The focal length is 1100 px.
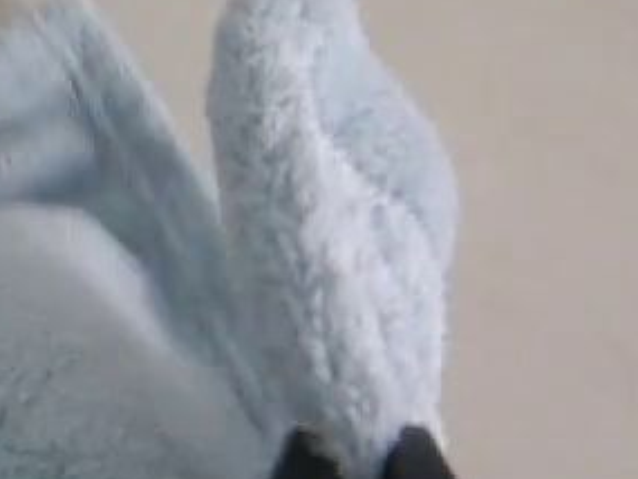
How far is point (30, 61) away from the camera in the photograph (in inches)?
13.70

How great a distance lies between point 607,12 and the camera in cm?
46.6

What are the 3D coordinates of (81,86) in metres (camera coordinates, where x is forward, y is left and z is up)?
(0.350, 0.074, 0.048)

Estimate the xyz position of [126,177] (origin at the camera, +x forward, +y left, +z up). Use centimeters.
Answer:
(34.0, 5.9, 1.9)

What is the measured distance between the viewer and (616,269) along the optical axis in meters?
0.42

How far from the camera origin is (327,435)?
0.11m

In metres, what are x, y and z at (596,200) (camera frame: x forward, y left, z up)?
(0.428, -0.109, 0.015)

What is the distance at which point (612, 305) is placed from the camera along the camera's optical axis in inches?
16.24

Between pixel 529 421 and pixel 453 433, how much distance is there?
3.0cm

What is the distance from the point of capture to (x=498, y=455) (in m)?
0.38

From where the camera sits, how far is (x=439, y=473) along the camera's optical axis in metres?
0.10

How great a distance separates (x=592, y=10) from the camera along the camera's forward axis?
18.23 inches

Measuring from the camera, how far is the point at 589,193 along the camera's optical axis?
428mm

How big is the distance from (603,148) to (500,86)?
0.05 m

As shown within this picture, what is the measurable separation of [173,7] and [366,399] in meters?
0.30

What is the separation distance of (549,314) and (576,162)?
0.220 feet
